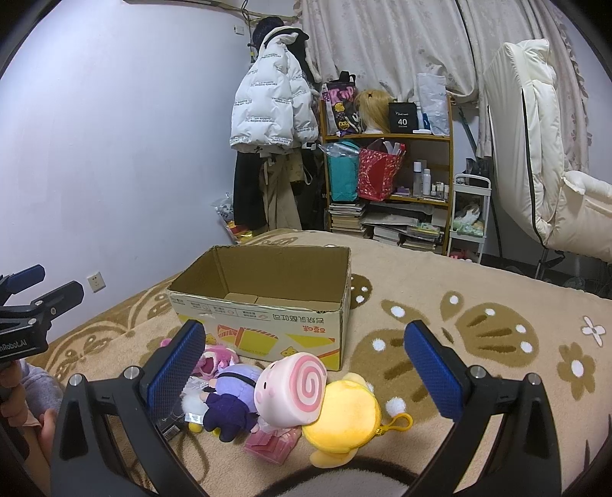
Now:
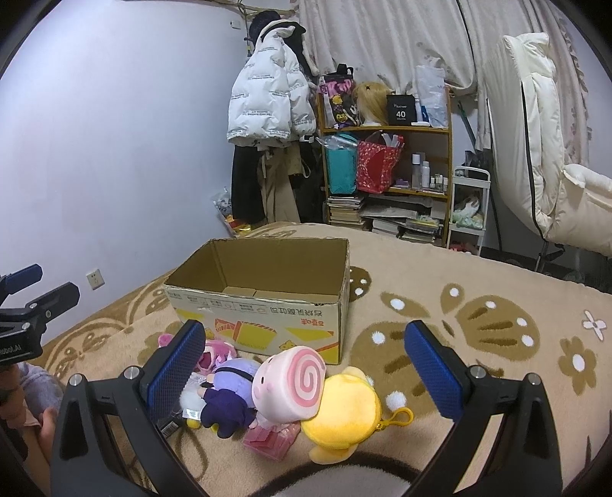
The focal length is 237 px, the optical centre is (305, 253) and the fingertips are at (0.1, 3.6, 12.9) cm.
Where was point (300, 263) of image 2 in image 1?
[302, 272]
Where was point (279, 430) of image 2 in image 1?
[280, 435]
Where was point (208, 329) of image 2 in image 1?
[210, 335]
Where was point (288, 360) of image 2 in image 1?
[290, 366]
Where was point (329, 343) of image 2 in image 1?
[330, 349]
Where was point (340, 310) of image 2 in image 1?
[341, 318]
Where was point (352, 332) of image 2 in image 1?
[352, 339]
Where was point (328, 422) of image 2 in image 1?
[328, 427]
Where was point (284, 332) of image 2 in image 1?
[286, 338]
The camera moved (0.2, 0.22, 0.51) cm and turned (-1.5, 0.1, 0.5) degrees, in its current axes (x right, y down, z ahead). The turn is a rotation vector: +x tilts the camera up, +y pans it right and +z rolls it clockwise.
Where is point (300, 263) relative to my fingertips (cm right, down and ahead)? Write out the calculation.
Match in image 1: (302, 272)
Lens distortion: small
Corrected for the turn = (302, 272) rotated by (1.5, -0.1, -0.5) degrees = (302, 266)
Parallax in y = 266 - 263 = 3 px, too small to triangulate
Depth by eye ~ 38.0 cm
Right of the camera = (x - centre x) * depth / focal length = (300 - 305) * 38.0 / 237 = -0.8 cm
Down from the camera = (y - centre y) * depth / focal length = (263 - 253) * 38.0 / 237 = 1.6 cm
Offset = (right, down, depth) - fingertips = (-0.8, 1.6, 38.0) - (0.1, 3.6, 12.9) = (-0.9, -2.0, 25.1) cm
Is that point where the fingertips would close? no
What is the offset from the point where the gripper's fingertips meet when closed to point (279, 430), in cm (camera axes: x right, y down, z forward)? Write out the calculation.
Match in image 1: (280, 435)
Lens distortion: too large to triangulate
Depth by eye ~ 18.7 cm
Right of the camera ~ -2.6 cm
Down from the camera ~ 17.8 cm
Offset = (right, down, depth) - fingertips = (-2.6, 17.8, 18.7) - (0.1, 3.6, 12.9) = (-2.7, 14.2, 5.8) cm
Is that point where the fingertips would close? no
